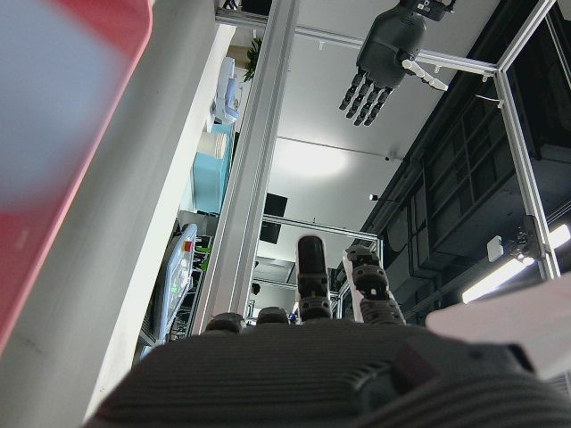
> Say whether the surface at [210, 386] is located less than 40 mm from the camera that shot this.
no
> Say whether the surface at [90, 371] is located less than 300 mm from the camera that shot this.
no
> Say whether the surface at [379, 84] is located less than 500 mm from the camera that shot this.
no
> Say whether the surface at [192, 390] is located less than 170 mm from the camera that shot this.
yes
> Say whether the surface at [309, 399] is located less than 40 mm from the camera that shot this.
no
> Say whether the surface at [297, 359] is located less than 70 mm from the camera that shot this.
no
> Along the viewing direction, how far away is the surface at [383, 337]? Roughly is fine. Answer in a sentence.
The camera is separated from the surface at [383, 337] by 105 mm.
